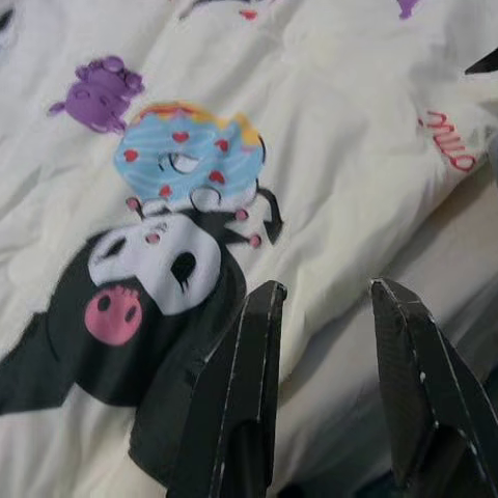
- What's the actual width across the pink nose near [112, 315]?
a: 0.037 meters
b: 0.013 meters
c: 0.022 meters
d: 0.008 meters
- a
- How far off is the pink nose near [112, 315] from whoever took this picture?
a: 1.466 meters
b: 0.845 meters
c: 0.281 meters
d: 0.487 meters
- c
